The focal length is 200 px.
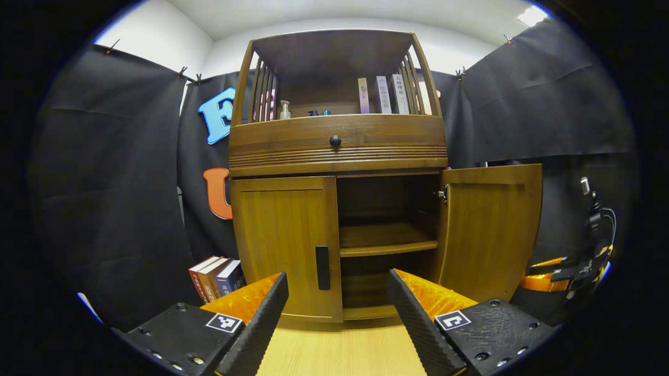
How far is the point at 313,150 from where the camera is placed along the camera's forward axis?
1.539 feet

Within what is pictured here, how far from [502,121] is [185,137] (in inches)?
70.23

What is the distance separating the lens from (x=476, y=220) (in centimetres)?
32.2

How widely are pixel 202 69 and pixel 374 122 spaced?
145.2cm

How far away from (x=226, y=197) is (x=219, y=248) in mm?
338

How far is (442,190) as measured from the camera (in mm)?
454

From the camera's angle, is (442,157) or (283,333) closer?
(442,157)

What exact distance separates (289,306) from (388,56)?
1.101 meters

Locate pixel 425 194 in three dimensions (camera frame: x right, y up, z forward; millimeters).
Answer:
(288, -24, 587)

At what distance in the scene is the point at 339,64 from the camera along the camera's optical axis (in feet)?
2.331

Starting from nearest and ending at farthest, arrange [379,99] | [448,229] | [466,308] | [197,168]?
[466,308], [448,229], [379,99], [197,168]

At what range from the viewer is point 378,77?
66.3 centimetres

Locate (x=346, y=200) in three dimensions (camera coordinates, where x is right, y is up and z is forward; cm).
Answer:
(4.9, -6.3, 85.2)

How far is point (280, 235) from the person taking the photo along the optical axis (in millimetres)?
485

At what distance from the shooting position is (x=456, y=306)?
7.9 cm

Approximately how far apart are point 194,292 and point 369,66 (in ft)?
5.335

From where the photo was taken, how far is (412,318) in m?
0.087

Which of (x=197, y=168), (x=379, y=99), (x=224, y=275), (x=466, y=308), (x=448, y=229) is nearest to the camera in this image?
(x=466, y=308)

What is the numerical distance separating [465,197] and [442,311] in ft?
1.194

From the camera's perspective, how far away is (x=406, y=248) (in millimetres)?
470

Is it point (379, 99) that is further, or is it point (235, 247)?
point (235, 247)

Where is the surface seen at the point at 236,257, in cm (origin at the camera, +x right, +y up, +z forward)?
(-54.4, -43.8, 95.3)

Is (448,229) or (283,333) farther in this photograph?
(283,333)
